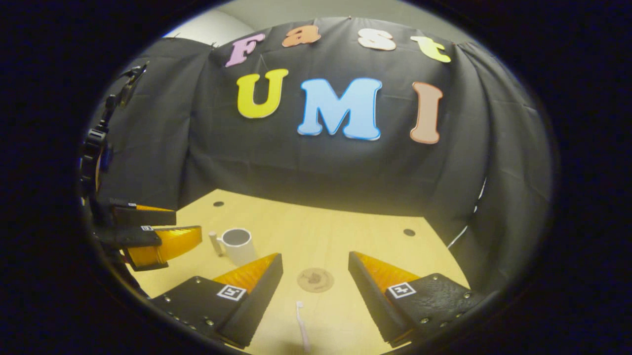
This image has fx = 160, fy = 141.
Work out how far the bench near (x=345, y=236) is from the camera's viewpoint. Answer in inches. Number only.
18.6

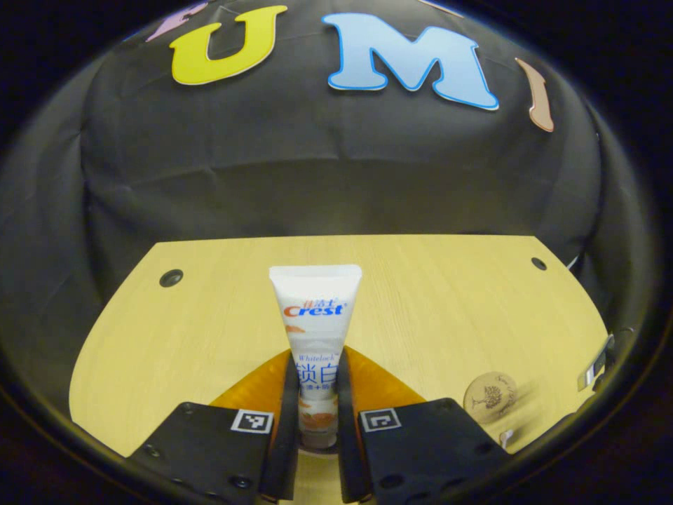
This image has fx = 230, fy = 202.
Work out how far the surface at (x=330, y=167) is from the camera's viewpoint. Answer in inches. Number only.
18.9

